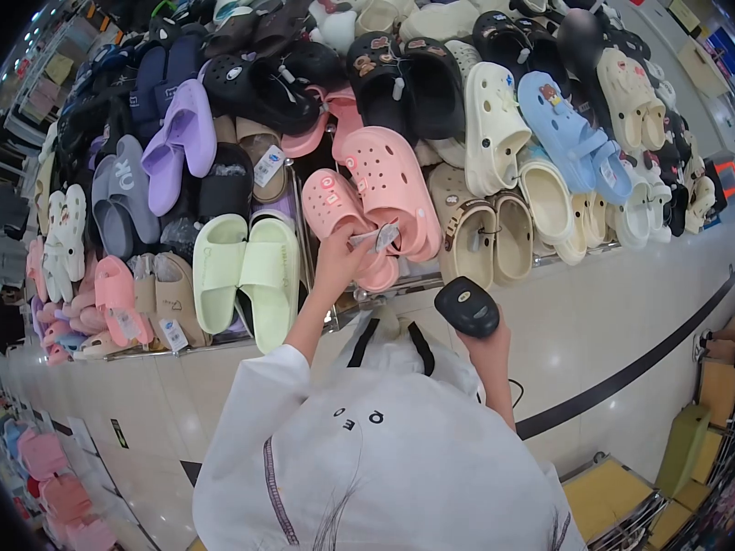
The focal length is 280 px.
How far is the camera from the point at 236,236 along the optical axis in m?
0.515

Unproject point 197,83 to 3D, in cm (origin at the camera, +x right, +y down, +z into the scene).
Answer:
(-34.9, -38.6, 39.4)

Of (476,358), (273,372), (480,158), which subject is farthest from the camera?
(480,158)

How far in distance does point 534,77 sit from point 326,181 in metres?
0.433

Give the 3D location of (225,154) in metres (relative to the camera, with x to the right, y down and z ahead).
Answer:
(-0.282, -0.239, 0.470)

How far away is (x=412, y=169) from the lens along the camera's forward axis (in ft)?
1.448

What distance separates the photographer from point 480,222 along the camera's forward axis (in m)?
0.504

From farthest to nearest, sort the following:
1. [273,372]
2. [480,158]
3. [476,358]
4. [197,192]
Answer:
[197,192], [480,158], [476,358], [273,372]

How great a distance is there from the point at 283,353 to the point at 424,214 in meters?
0.306

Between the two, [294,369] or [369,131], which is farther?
[369,131]

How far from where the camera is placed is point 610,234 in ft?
1.822

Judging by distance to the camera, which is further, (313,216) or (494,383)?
(313,216)

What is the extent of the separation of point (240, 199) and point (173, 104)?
0.260 meters

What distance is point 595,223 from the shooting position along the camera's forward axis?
488 millimetres

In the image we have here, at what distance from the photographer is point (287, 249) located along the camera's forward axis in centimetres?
49.6

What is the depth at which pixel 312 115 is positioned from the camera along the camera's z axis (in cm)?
48.8

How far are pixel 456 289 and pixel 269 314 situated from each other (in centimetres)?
34.1

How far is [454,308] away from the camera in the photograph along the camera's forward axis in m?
0.383

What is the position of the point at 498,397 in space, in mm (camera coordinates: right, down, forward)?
(178, 168, 332)

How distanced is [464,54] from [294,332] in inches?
23.71

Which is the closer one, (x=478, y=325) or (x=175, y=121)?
(x=478, y=325)

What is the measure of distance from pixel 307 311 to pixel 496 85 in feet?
1.537

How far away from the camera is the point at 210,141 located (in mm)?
404
